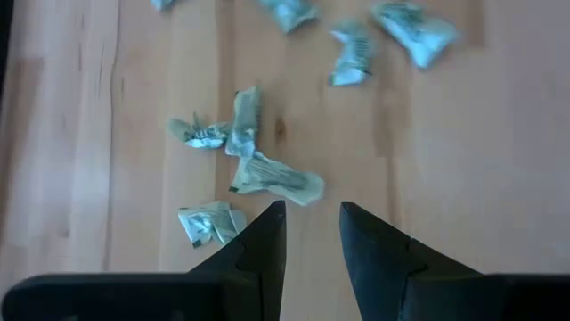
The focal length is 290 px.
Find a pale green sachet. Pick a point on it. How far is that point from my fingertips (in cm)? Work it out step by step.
Where the fingertips would meet: at (314, 213), depth ≈ 11.0 cm
Pale green sachet: at (262, 174), depth ≈ 18.6 cm
Ahead = object depth - fingertip depth = 18.6 - 11.0 = 7.6 cm
Right of the fingertips ≈ -2.6 cm
Down from the fingertips ≈ -1.2 cm
Distance = √(ahead² + right² + down²) = √(7.6² + (-2.6)² + (-1.2)²) = 8.1 cm
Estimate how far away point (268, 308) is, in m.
0.068
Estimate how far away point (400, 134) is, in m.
0.175
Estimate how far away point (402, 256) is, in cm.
6.5
